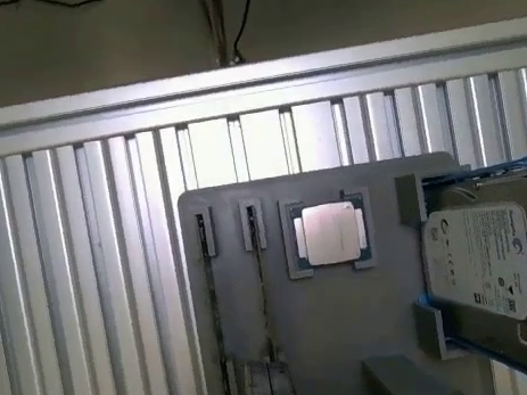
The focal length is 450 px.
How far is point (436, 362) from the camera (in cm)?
33.1
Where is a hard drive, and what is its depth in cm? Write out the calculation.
Location: (504, 265)
Opposite edges: (495, 175), (519, 365)
Size in the image = √((519 - 495)² + (365 - 175)²) = 192 px
Real size ≈ 9.9 cm
Distance from the camera = focal length · real size / size in the image = 450 · 9.9 / 192 = 23.2 cm
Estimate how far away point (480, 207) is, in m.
0.24
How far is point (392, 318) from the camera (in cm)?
33.0
